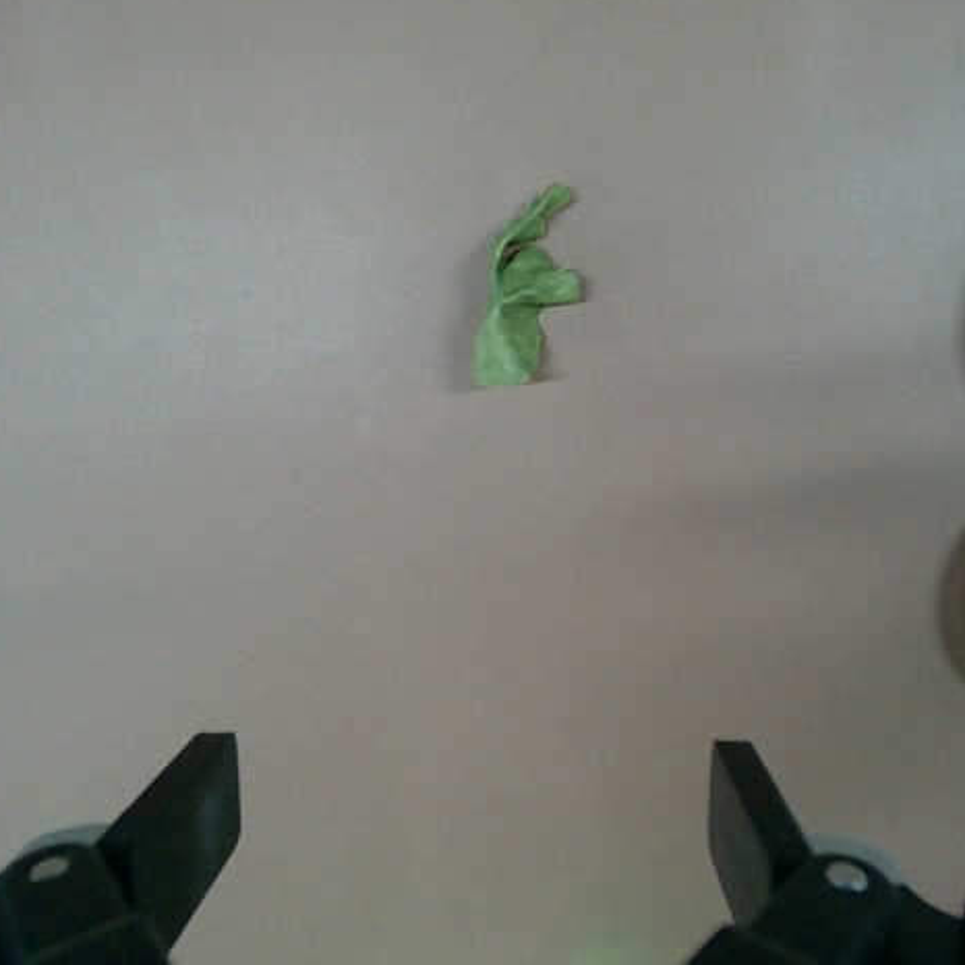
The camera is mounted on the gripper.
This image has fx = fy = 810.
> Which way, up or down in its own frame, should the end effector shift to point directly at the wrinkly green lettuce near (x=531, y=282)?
up
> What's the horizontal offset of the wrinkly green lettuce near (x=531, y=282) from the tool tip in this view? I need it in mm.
right 13 millimeters
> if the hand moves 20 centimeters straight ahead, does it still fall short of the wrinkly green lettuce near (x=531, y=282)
yes
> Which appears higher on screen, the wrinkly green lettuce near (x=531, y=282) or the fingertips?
the wrinkly green lettuce near (x=531, y=282)
